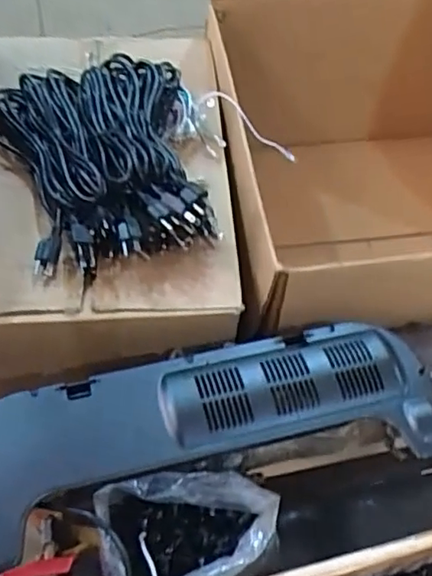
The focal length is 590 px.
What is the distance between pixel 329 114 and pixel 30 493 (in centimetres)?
90.5

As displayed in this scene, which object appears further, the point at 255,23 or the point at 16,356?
the point at 255,23

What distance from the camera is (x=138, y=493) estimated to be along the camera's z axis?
614mm

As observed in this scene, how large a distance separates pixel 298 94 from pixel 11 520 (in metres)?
0.912

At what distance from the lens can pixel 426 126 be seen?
1218mm

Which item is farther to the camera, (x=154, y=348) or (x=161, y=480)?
(x=154, y=348)

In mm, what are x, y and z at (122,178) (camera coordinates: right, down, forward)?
(-112, -131, 720)

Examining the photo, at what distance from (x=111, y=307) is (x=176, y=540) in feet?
0.863

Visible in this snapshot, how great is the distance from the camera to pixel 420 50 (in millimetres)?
1132

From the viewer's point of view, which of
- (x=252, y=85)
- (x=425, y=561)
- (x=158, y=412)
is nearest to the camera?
(x=158, y=412)

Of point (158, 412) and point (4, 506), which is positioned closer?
point (4, 506)

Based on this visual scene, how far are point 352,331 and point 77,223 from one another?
34.2 centimetres

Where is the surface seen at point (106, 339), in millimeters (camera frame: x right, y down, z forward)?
(-126, 59, 678)

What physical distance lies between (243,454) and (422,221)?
67.6 centimetres

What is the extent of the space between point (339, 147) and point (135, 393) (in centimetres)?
80.6

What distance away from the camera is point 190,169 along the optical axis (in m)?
0.814

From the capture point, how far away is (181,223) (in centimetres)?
67.9

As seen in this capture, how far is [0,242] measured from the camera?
28.86 inches

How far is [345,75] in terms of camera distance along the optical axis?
109.5 cm

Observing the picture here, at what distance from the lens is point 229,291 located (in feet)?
2.212

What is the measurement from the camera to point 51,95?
82.8 centimetres

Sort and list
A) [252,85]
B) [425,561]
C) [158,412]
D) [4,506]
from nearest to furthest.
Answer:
1. [4,506]
2. [158,412]
3. [425,561]
4. [252,85]

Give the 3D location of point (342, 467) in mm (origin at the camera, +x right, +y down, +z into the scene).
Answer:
(190, 268, 880)
